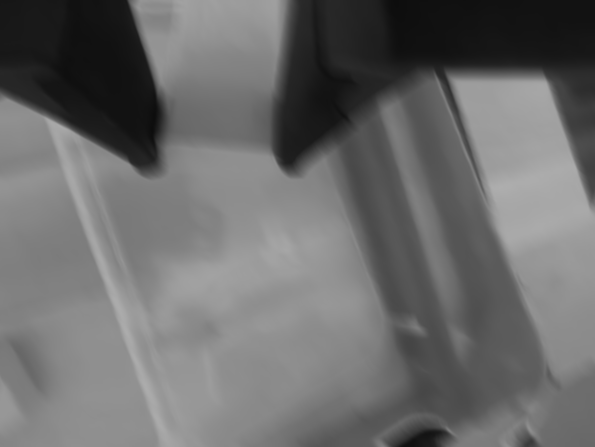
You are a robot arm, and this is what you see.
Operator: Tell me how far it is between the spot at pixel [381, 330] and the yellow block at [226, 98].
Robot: 16.3 centimetres
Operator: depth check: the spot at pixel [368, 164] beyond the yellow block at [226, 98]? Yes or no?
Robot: yes
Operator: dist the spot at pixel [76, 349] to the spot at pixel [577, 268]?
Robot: 30.4 centimetres
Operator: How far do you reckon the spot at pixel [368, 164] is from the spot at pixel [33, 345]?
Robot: 17.8 centimetres
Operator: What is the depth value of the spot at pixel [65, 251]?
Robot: 16.4 centimetres
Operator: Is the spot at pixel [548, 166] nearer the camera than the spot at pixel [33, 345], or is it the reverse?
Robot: the spot at pixel [33, 345]
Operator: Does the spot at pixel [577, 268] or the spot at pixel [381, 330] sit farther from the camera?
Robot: the spot at pixel [577, 268]
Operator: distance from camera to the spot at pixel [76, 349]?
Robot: 16.1 centimetres
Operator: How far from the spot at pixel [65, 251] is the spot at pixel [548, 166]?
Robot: 29.8 centimetres
